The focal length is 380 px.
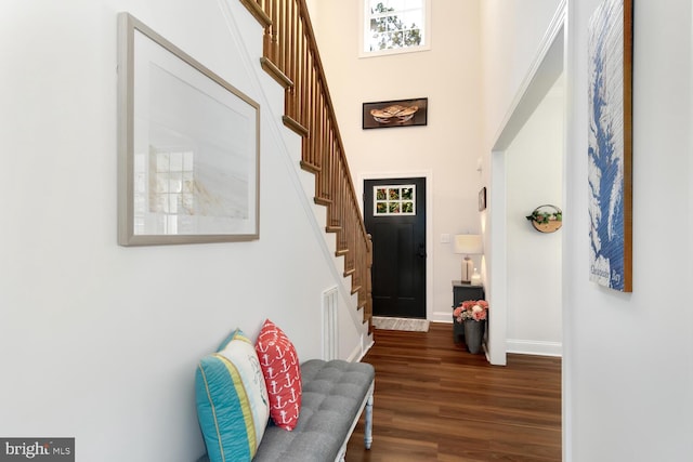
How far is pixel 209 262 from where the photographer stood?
56.8 inches

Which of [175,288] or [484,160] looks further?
[484,160]

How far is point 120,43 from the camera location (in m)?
1.05

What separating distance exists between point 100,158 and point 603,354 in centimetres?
155

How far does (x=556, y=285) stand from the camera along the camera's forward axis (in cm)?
379

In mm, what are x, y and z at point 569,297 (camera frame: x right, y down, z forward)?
(859, 255, 1461)

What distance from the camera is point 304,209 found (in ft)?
7.75

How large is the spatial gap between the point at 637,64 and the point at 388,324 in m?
4.45

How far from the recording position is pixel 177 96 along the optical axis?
126 centimetres

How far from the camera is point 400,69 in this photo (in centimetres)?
534

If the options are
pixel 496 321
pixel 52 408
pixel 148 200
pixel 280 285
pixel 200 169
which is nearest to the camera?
pixel 52 408

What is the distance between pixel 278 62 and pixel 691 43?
1.79m

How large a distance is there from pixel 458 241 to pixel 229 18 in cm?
363

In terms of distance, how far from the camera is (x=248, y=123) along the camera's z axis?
1.70 meters

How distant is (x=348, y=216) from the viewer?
3309 mm

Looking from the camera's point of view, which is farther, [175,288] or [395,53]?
[395,53]

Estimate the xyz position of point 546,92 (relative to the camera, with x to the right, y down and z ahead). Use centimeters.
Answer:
(114, -79, 217)

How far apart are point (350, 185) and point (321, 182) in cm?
70

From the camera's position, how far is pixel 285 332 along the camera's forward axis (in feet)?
6.83

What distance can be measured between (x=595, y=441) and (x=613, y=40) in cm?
122

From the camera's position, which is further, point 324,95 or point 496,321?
point 496,321

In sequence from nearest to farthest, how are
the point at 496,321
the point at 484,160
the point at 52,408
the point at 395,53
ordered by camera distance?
the point at 52,408 < the point at 496,321 < the point at 484,160 < the point at 395,53

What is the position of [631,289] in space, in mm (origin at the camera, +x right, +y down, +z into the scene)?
(719, 147, 953)
